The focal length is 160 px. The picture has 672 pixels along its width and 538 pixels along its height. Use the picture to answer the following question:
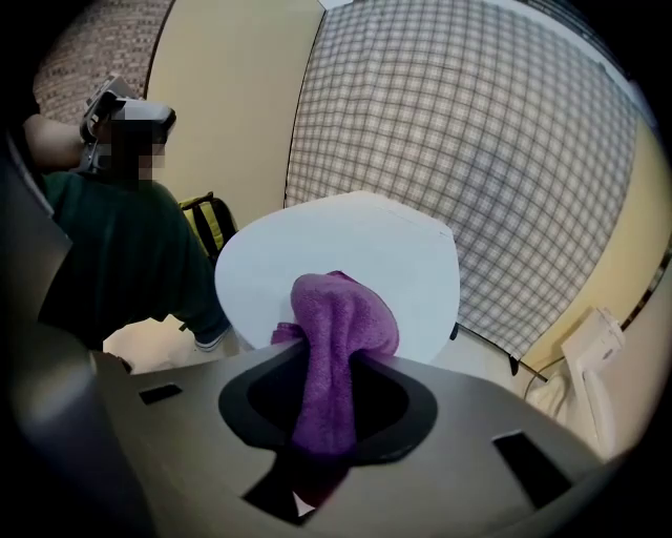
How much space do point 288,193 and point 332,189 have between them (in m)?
0.431

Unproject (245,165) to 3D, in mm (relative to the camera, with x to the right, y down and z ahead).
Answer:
(-532, -601, 771)

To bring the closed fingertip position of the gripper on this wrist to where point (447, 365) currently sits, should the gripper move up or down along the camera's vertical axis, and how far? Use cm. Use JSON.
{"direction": "down", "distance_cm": 44.0}

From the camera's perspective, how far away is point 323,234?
0.281m

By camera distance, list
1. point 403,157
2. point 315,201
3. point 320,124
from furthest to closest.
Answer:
point 320,124 → point 403,157 → point 315,201

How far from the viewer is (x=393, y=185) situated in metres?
0.690

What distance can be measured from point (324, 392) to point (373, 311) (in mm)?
61

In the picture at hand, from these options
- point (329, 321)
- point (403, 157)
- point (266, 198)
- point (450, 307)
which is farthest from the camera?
point (266, 198)

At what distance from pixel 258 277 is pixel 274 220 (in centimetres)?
15.7

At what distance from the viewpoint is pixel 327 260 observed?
0.226 meters

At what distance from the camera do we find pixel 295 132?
878mm

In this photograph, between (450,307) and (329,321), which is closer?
(329,321)

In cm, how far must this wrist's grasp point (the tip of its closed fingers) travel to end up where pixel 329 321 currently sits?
2.0

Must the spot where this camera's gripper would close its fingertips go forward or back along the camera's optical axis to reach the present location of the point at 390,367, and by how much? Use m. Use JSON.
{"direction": "back", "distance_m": 0.036}

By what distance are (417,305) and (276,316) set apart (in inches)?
6.77

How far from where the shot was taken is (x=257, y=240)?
0.225 metres

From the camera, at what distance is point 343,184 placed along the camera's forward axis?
837mm

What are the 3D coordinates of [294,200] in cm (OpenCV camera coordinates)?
(-29.8, -49.3, 110.4)

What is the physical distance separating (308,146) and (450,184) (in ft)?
2.799

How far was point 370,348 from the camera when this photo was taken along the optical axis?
97 mm

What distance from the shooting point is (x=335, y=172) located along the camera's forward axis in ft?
2.718

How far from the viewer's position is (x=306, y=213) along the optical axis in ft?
1.114

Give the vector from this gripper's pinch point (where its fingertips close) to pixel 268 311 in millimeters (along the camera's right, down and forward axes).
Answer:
(-56, -10, 34)

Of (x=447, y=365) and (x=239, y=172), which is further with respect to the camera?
(x=239, y=172)

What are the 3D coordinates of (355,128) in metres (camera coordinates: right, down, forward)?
(0.108, -0.713, 0.660)

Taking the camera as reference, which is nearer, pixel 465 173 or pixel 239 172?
pixel 465 173

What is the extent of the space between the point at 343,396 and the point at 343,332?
1.63 inches
